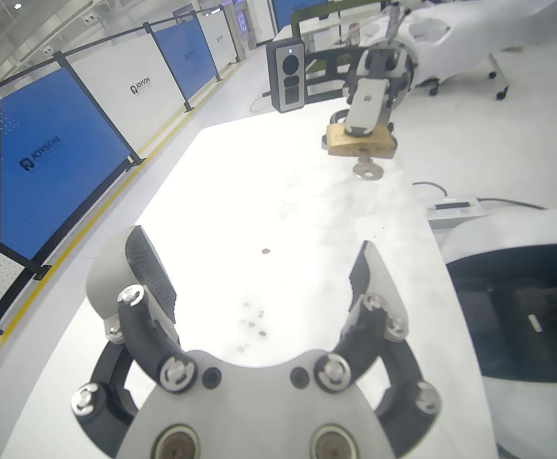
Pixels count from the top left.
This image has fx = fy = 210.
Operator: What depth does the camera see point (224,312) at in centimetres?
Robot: 29 centimeters
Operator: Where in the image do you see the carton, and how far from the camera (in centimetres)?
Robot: no carton in view
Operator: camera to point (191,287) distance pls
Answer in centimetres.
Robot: 33 centimeters
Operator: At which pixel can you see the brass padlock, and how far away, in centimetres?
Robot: (360,145), 14 centimeters
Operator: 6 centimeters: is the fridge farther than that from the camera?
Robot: fridge not found
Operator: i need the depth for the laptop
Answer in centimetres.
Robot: not in frame
